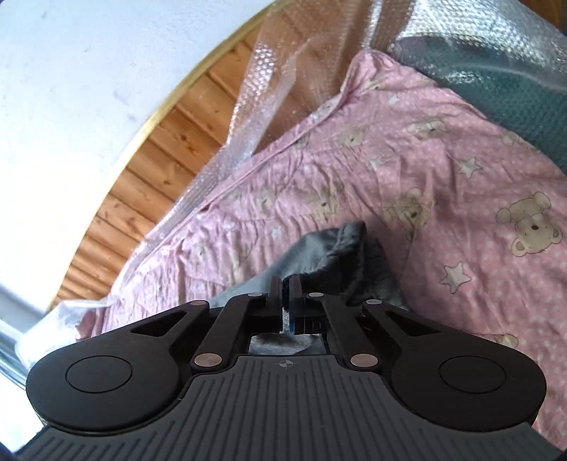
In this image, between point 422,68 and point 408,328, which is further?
point 422,68

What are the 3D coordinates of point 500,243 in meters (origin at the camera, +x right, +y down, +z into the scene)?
(0.185, 0.019, 0.174)

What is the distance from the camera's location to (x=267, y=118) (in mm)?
459

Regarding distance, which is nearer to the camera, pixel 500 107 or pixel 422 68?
pixel 500 107

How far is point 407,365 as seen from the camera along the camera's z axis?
51mm

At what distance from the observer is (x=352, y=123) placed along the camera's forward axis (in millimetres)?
395

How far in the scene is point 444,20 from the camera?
0.27 m

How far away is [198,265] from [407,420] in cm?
48.2

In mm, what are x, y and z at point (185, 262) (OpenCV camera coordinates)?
(-215, 87, 515)

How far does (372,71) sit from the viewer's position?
1.295 ft

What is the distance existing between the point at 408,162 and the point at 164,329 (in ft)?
1.00

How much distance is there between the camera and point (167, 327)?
0.07 m

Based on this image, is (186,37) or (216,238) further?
(216,238)

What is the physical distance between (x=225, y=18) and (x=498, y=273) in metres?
0.49

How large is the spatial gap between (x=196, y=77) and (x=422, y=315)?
49.1 cm

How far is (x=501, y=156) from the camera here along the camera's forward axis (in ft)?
0.67

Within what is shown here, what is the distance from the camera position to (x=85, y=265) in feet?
2.02
